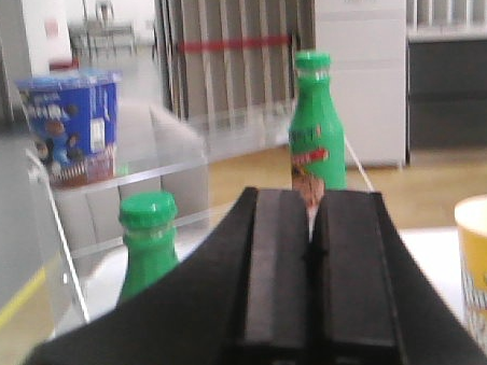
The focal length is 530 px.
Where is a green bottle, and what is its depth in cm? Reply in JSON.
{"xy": [148, 212], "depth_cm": 41.1}
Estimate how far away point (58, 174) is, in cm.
50.8
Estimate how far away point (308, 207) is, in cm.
61.0
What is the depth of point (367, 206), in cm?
10.6
